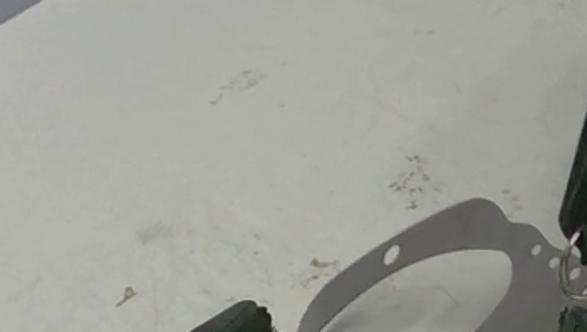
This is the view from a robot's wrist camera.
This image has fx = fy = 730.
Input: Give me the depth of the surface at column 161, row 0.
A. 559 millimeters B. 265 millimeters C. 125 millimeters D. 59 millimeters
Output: A
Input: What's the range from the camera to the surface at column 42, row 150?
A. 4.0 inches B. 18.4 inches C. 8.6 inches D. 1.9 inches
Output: B
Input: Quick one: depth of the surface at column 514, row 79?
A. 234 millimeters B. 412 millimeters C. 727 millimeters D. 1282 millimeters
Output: B
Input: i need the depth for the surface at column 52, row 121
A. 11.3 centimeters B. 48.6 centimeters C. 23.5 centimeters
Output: B
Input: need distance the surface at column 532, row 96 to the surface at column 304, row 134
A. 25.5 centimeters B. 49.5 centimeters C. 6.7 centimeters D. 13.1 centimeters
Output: D
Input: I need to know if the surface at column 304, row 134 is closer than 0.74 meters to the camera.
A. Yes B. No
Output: A
